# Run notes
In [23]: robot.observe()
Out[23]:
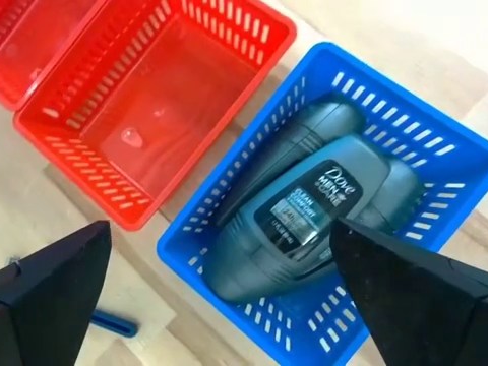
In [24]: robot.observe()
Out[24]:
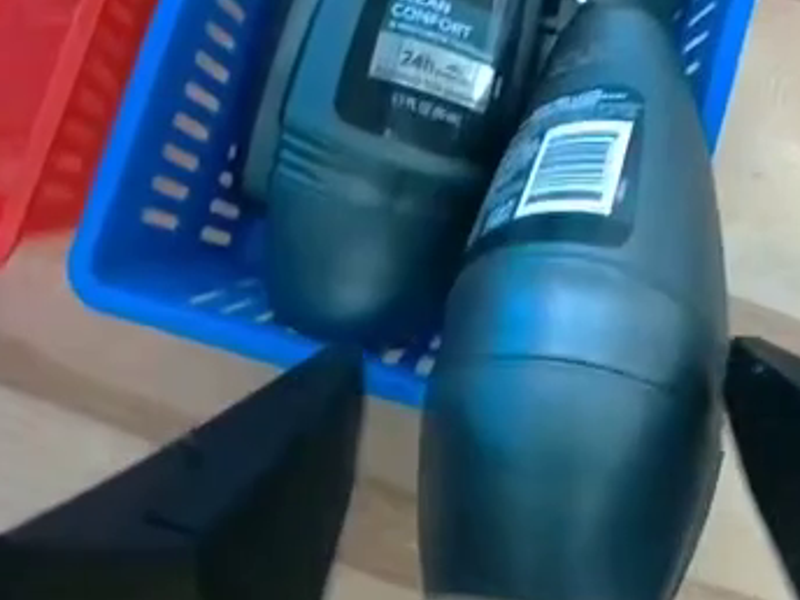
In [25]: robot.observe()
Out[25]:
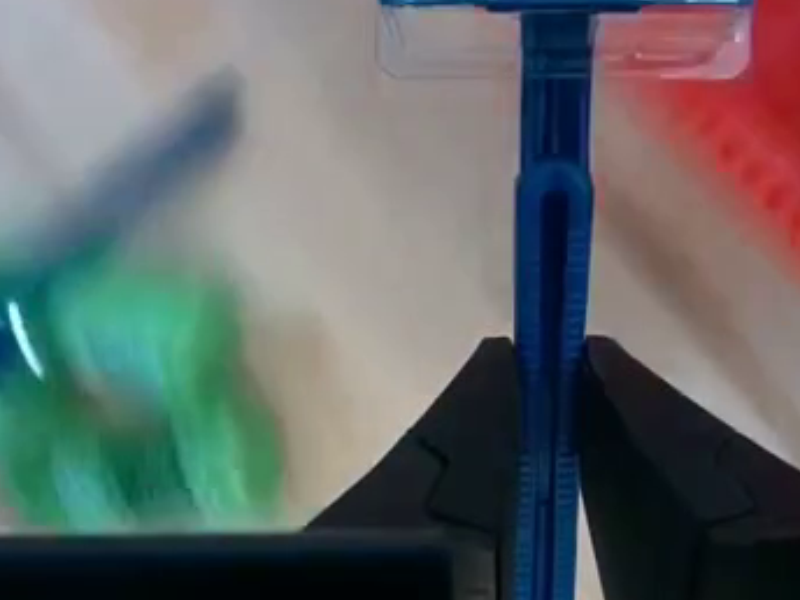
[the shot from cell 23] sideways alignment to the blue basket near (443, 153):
13 cm to the right
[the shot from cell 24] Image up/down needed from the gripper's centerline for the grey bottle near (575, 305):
up
